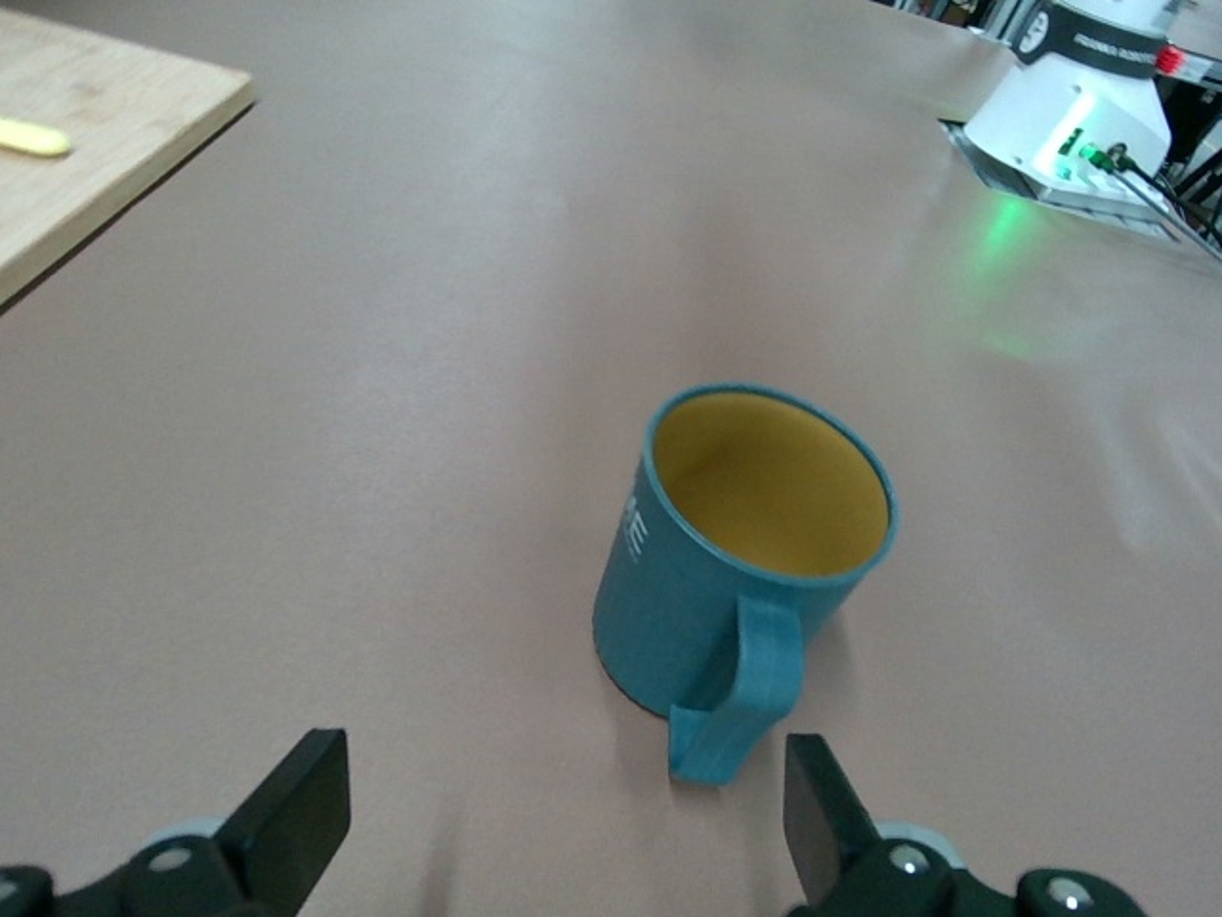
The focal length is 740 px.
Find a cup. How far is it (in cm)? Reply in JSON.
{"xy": [760, 511], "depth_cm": 27.2}
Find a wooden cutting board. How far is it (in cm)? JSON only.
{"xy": [134, 106], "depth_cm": 43.7}
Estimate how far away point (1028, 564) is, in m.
0.36
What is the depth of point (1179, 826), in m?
0.28
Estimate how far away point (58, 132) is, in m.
0.39
